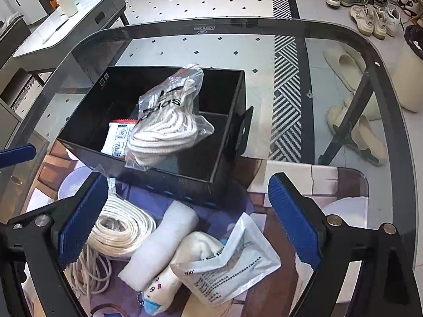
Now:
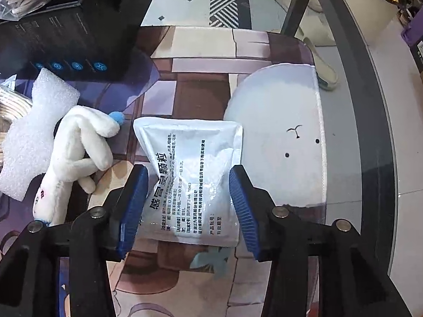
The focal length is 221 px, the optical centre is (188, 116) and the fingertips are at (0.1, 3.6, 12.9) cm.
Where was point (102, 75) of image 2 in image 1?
[210, 206]
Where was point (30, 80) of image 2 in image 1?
[132, 186]
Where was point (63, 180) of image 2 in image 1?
[179, 280]
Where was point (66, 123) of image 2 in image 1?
[192, 245]
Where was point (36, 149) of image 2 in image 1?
[162, 257]
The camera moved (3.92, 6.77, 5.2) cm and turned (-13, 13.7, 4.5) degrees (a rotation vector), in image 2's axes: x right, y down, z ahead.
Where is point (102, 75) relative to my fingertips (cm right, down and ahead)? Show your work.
Same point in image 1: (210, 206)
Lens distortion: too large to triangulate
Depth by eye: about 15.1 cm
Right of the camera: about -6.3 cm
Down from the camera: about -3.0 cm
From the fingertips = (right, down, depth) - fingertips = (-6.3, -3.0, 15.1) - (0.1, 3.6, 12.9) = (-6.4, -6.6, 2.2) cm
Between the fingers? no
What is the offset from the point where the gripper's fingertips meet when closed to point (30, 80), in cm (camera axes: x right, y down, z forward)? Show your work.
Same point in image 1: (132, 186)
Lens distortion: too large to triangulate
Depth by eye: about 17.0 cm
Right of the camera: about -15.3 cm
Down from the camera: about -3.5 cm
From the fingertips = (right, down, depth) - fingertips = (-15.3, -3.5, 17.0) - (0.1, 3.6, 12.9) = (-15.4, -7.1, 4.1) cm
Between the fingers? no
